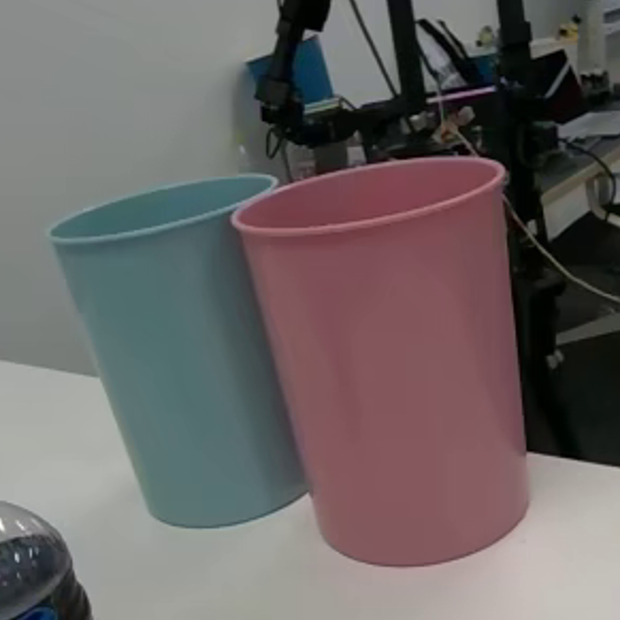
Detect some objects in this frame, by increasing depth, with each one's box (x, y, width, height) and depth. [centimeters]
1. pink bin: [232, 158, 296, 407]; 44.4 cm
2. light blue bin: [49, 175, 256, 351]; 52.4 cm

